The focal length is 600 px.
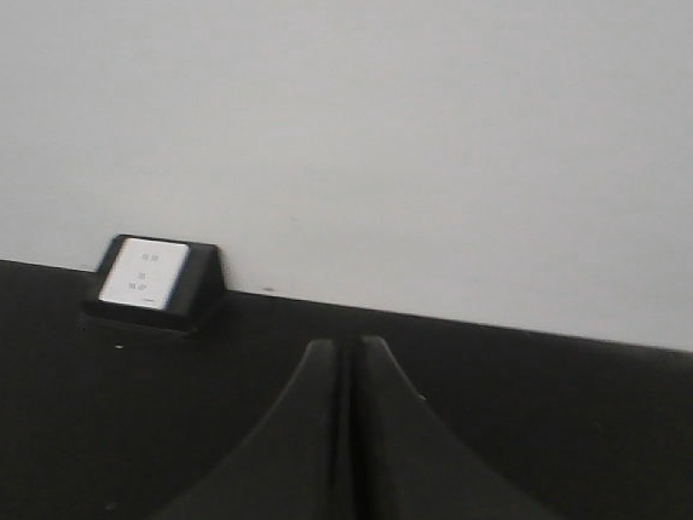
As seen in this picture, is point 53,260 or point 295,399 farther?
point 53,260

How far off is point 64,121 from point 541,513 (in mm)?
760

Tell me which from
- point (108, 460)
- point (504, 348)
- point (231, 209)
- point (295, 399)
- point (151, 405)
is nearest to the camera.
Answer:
point (295, 399)

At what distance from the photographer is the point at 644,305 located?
0.619 m

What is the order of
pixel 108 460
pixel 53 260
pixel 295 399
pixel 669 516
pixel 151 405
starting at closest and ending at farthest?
1. pixel 295 399
2. pixel 669 516
3. pixel 108 460
4. pixel 151 405
5. pixel 53 260

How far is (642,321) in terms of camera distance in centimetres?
63.0

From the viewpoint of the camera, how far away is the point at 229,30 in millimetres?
583

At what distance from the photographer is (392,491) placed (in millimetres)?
74

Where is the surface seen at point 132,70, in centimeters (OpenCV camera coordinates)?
(-23.2, -20.6, 64.5)

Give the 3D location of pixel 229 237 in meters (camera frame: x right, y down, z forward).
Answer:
(-0.143, -0.028, 0.732)

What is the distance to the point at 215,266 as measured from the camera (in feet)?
2.451

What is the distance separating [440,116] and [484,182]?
3.15 inches

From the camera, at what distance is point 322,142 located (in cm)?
62.2

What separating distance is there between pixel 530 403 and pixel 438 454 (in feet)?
1.766

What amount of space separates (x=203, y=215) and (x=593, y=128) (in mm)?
443

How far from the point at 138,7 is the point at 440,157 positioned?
34.2 centimetres

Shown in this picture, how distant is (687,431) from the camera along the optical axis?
548 mm

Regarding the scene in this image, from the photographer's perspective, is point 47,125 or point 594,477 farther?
point 47,125

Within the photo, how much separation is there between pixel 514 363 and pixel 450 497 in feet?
1.928

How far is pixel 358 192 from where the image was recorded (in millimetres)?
643

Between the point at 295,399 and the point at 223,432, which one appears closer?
the point at 295,399

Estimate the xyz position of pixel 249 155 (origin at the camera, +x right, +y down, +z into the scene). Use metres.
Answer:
(-0.107, -0.117, 0.659)

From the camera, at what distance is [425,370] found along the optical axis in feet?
2.060
